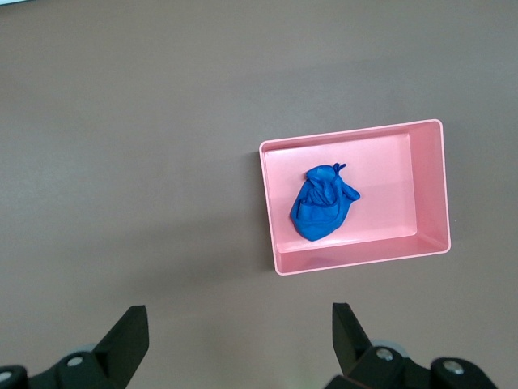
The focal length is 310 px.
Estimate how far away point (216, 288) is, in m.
0.667
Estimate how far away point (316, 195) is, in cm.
61.4
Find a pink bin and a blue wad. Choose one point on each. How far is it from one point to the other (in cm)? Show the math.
Pink bin: pixel (357, 262), depth ≈ 57.1 cm
Blue wad: pixel (320, 206), depth ≈ 61.5 cm
Difference in the image plane ≈ 11.6 cm
Depth difference = 61.5 - 57.1 = 4.4 cm
Straight-line distance = √(difference in the image plane² + depth difference²) = √(11.6² + 4.4²) = 12.4 cm
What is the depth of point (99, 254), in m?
0.656
